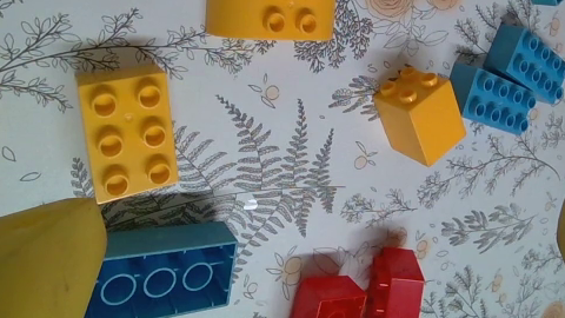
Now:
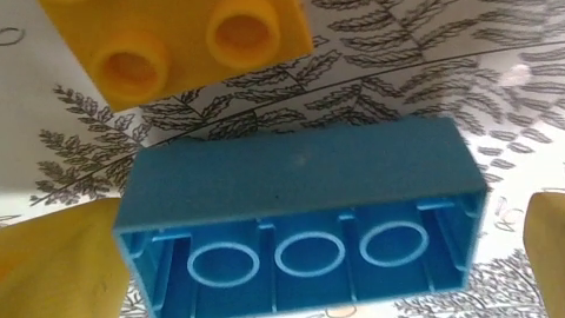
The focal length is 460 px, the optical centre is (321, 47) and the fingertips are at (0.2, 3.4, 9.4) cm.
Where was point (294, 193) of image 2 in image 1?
[158, 246]
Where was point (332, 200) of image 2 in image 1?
[175, 248]
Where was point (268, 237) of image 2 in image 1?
[143, 271]
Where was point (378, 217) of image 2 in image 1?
[193, 260]
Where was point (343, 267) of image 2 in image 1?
[171, 296]
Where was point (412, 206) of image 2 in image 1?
[207, 257]
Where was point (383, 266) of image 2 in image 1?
[191, 291]
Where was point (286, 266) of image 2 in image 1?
[147, 291]
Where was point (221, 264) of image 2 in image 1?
[118, 289]
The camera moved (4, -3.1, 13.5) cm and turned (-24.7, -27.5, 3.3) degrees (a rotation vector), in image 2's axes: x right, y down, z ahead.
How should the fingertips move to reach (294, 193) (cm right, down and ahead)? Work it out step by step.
In image 1: (158, 246)
Lens distortion: small
With the camera's turn undone = (158, 246) rotated by (24.7, 27.5, -3.3) degrees = (397, 31)
Parallax in y = 31 - 193 = -162 px
Pixels from centre = 31 - 47 = -16 px
Depth = (focal length × move down - pixels from centre × move ahead) / parallax = (460 × (-3.1) - (-16) × 13.5) / (-162) = (-1426 - (-216)) / (-162) = -1210 / (-162) = 7.5 cm
Right of the camera = (x - centre x) × depth / focal length = (294 - 321) × 7.5 / 460 = -0.4 cm
Down from the camera = (y - centre y) × depth / focal length = (193 - 47) × 7.5 / 460 = 2.4 cm
From the fingertips = (right, down, depth) - fingertips = (-0.4, 2.4, 7.5) - (0.2, 3.4, 9.4) = (-0.6, -1.0, -1.9) cm
Between the fingers? maybe
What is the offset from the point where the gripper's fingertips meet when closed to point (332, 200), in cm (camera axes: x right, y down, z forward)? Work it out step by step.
In image 1: (175, 248)
Lens distortion: small
With the camera's turn undone = (175, 248) rotated by (24.7, 27.5, -3.3) degrees = (412, 34)
Parallax in y = 34 - 200 = -166 px
Pixels from centre = 34 - 47 = -13 px
Depth = (focal length × move down - pixels from centre × move ahead) / parallax = (460 × (-3.1) - (-13) × 13.5) / (-166) = (-1426 - (-175.5)) / (-166) = -1250.5 / (-166) = 7.5 cm
Right of the camera = (x - centre x) × depth / focal length = (332 - 321) × 7.5 / 460 = 0.2 cm
Down from the camera = (y - centre y) × depth / focal length = (200 - 47) × 7.5 / 460 = 2.5 cm
From the fingertips = (right, down, depth) - fingertips = (0.2, 2.5, 7.5) - (0.2, 3.4, 9.4) = (0.0, -0.9, -1.9) cm
Between the fingers? maybe
